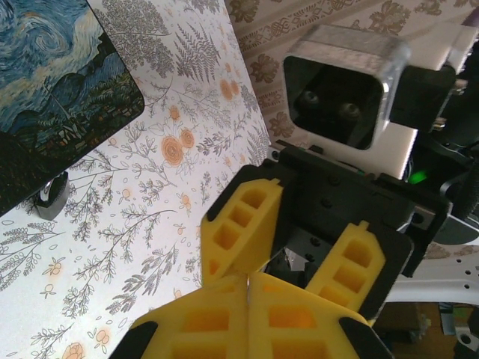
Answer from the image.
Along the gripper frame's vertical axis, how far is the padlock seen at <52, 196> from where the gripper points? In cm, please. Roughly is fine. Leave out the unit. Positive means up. -3
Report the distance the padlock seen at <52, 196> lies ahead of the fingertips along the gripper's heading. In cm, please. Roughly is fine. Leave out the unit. 11
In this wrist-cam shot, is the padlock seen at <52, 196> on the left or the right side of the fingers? left
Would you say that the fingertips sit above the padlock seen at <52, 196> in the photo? no
